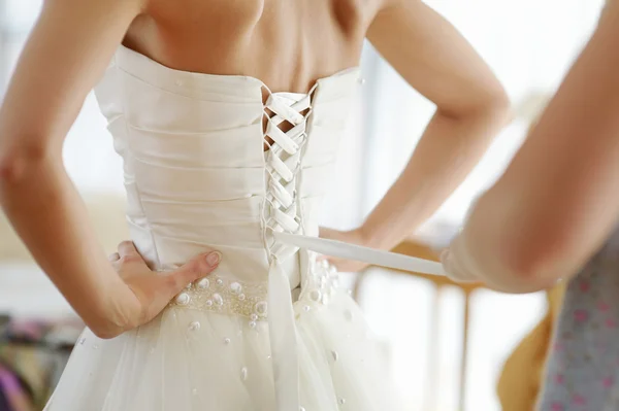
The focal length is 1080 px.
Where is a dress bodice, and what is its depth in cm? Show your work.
Position in the image: (220, 161)
Edges: (115, 138), (327, 181)
Size in the image = sqrt((327 - 115)^2 + (181 - 138)^2) = 216 px
Real size ≈ 27.0 cm
Distance from the camera = focal length * real size / size in the image = 1080 * 27.0 / 216 = 135.0 cm
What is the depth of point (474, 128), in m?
1.587
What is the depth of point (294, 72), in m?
1.366
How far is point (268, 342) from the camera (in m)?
1.371
